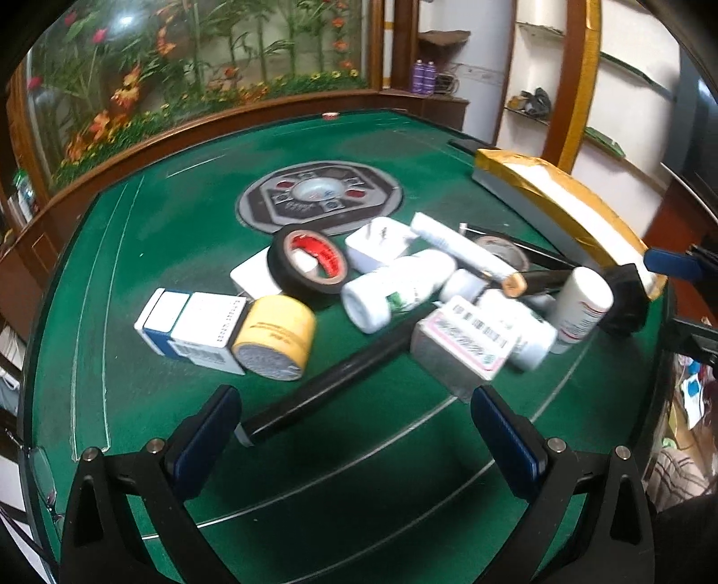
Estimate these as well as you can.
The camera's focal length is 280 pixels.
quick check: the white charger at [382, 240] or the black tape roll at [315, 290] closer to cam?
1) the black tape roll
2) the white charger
1) the black tape roll
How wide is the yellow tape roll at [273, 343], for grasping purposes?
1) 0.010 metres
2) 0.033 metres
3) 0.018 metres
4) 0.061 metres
2) 0.033 metres
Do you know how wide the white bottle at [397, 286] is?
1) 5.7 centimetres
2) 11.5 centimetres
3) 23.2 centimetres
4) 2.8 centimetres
4) 2.8 centimetres
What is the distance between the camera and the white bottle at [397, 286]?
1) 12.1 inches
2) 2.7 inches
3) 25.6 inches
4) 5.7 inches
4) 5.7 inches
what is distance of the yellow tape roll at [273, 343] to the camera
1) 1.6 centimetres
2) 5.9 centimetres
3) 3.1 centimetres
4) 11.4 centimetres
4) 11.4 centimetres
